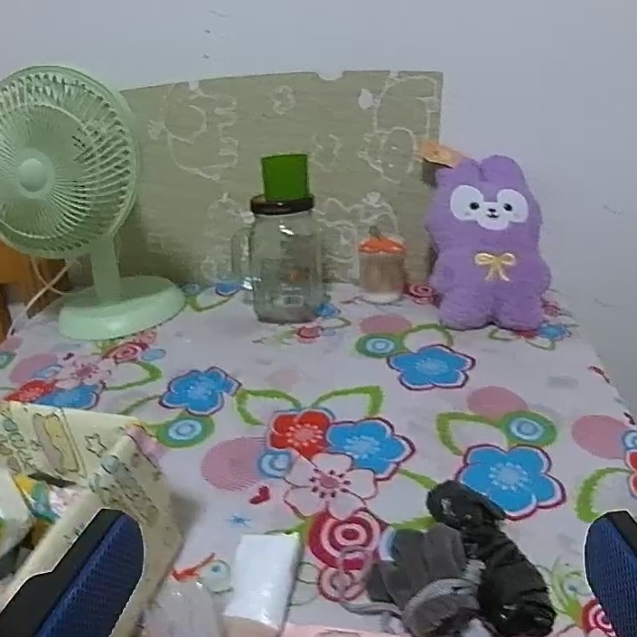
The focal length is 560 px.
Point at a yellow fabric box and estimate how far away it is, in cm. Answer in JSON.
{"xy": [133, 473], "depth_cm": 26.9}
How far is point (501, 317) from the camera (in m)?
0.600
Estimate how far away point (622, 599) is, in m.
0.091
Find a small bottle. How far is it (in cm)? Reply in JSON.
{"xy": [383, 267], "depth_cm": 65.6}
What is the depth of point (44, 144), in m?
0.461
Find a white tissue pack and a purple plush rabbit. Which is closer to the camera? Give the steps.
White tissue pack: at (264, 577), depth ≈ 28.9 cm
Purple plush rabbit: at (490, 248), depth ≈ 59.2 cm
Comparison: 28.9 < 59.2
Closer: white tissue pack
